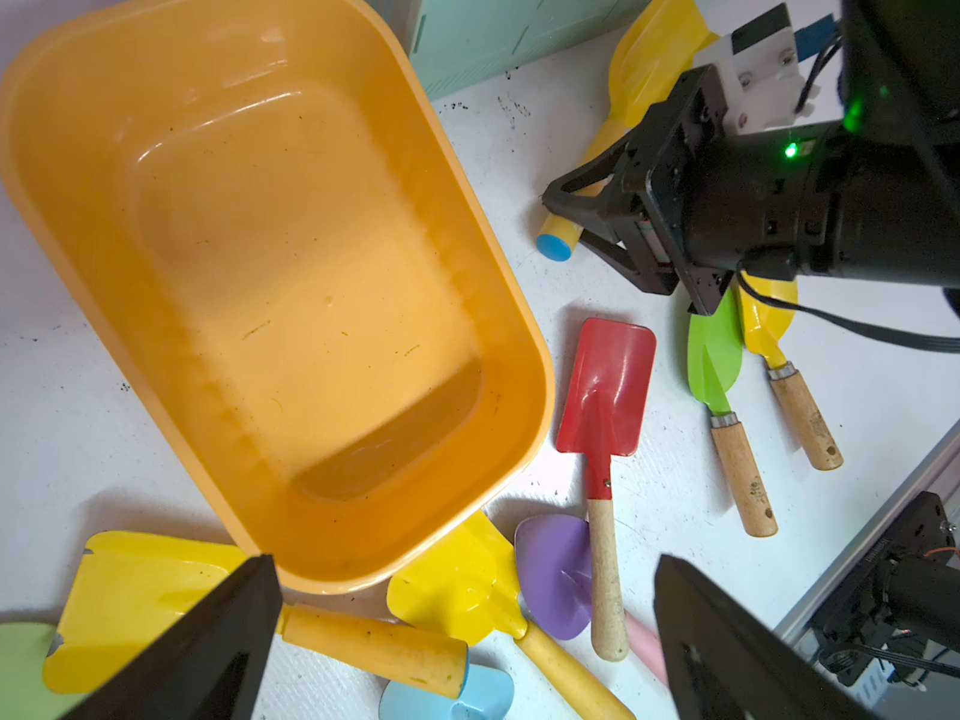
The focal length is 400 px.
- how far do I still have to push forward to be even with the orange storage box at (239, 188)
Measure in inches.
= 6.9
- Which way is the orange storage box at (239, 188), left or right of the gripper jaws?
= left
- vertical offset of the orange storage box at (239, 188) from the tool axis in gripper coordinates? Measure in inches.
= 2.5 up
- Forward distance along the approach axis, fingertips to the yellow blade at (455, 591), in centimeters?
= 10.2
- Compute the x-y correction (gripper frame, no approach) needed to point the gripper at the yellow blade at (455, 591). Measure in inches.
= 0.2 left, 6.0 down
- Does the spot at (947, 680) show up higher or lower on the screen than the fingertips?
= lower
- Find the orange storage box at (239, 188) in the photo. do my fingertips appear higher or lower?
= lower
